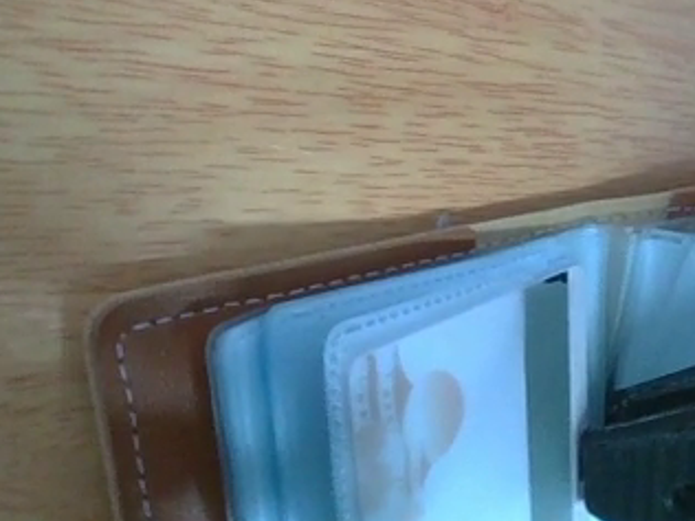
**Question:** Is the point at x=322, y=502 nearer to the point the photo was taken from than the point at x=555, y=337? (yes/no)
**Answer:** Yes.

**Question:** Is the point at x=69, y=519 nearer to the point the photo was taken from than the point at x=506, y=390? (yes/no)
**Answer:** Yes.

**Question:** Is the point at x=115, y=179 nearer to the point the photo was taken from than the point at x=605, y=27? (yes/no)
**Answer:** Yes.

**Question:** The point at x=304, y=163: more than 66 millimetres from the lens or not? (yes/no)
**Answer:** Yes.

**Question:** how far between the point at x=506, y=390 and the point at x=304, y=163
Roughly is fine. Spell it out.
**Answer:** Forty-nine millimetres.

